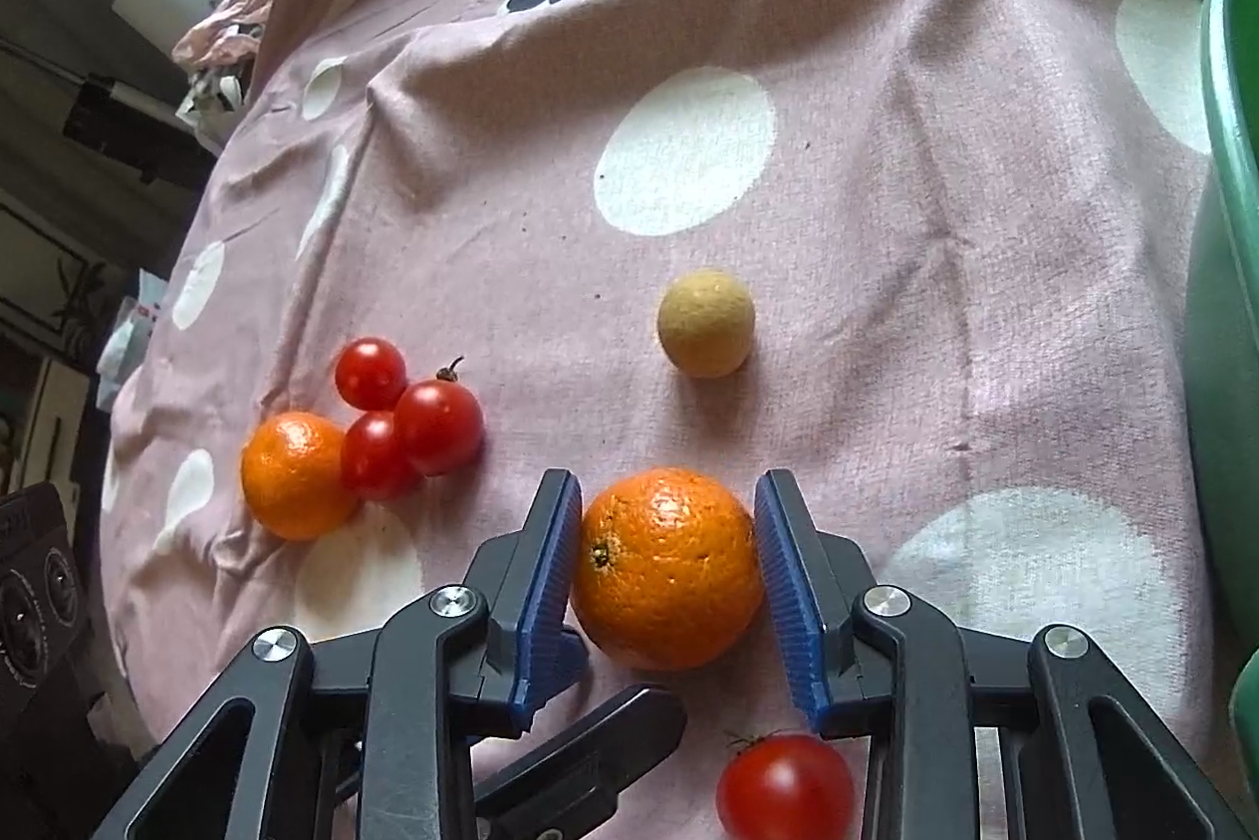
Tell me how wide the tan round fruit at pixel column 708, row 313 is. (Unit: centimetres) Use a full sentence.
The physical width of the tan round fruit at pixel column 708, row 313 comes out to 2.4 centimetres.
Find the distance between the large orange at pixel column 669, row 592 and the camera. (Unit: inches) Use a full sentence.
From the viewpoint of this photo, the large orange at pixel column 669, row 592 is 4.3 inches away.
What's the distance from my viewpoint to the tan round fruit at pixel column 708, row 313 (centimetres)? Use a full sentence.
The distance from the camera to the tan round fruit at pixel column 708, row 313 is 14.9 centimetres.
